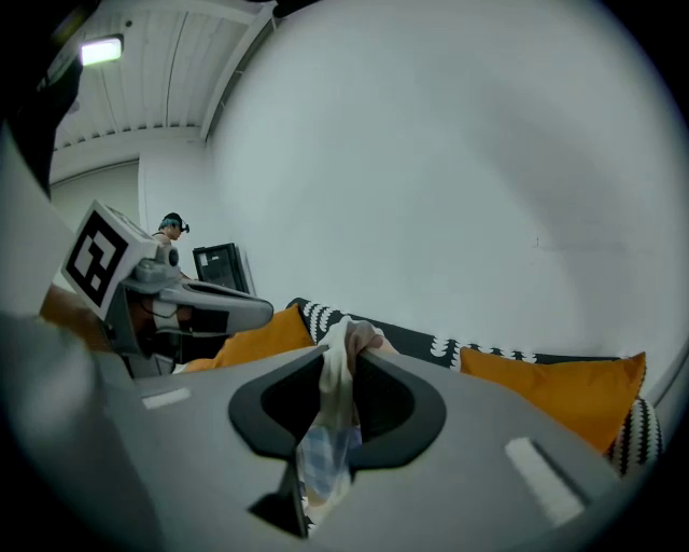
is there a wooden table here no
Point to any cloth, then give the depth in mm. (335,392), 94 mm
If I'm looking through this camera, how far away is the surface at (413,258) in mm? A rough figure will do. 456
